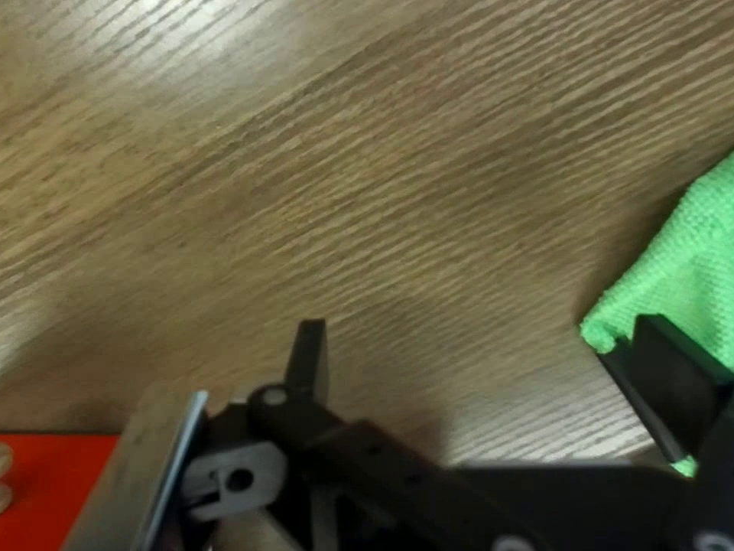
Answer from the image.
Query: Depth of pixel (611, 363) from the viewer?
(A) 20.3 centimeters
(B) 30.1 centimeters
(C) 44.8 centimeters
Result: (A) 20.3 centimeters
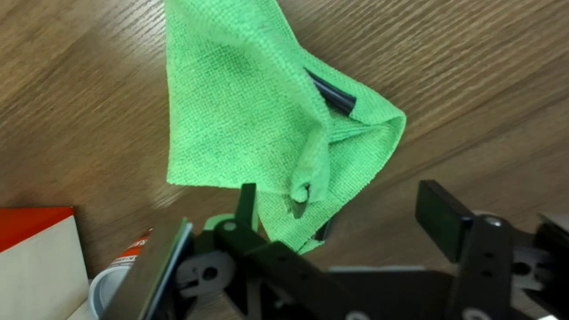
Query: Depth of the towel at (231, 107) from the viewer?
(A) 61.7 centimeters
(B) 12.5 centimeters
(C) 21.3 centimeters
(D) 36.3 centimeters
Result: (C) 21.3 centimeters
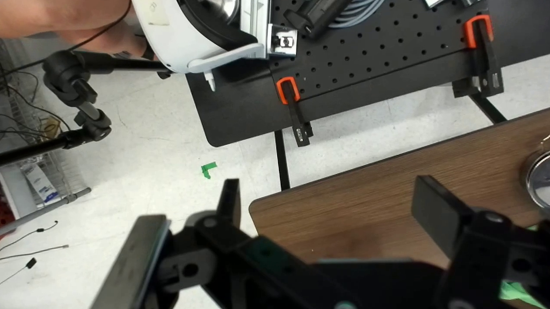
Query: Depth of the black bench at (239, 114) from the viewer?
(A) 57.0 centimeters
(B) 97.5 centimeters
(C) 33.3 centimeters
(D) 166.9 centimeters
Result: (A) 57.0 centimeters
